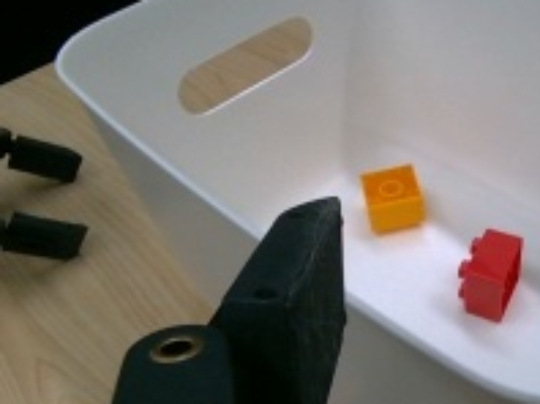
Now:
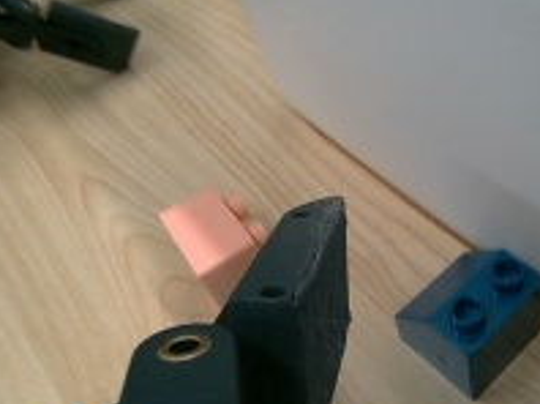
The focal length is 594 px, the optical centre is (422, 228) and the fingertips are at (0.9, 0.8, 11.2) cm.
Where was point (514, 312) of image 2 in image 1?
out of view
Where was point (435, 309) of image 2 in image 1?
out of view
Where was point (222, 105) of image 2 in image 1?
[154, 291]
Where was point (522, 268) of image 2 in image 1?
out of view
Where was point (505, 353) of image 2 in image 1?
out of view
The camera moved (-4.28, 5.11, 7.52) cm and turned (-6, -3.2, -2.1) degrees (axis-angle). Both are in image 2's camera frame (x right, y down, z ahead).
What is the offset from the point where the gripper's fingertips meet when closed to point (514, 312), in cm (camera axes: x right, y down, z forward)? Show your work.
Match in image 1: out of view, so can't triangulate
Depth by eye ≈ 15.7 cm
Right of the camera = (x - centre x) · depth / focal length = (514 - 422) · 15.7 / 594 = 2.4 cm
Down from the camera = (y - centre y) · depth / focal length = (312 - 228) · 15.7 / 594 = 2.2 cm
From the fingertips = (right, down, depth) - fingertips = (2.4, 2.2, 15.7) - (0.9, 0.8, 11.2) = (1.5, 1.4, 4.5) cm
Would closing now pinch that exact spot? no
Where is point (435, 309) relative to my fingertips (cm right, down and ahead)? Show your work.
Match in image 1: out of view, so can't triangulate
Depth by eye ≈ 16.1 cm
Right of the camera = (x - centre x) · depth / focal length = (435 - 422) · 16.1 / 594 = 0.4 cm
Down from the camera = (y - centre y) · depth / focal length = (309 - 228) · 16.1 / 594 = 2.2 cm
From the fingertips = (right, down, depth) - fingertips = (0.4, 2.2, 16.1) - (0.9, 0.8, 11.2) = (-0.5, 1.4, 4.9) cm
Would closing now pinch that exact spot? no
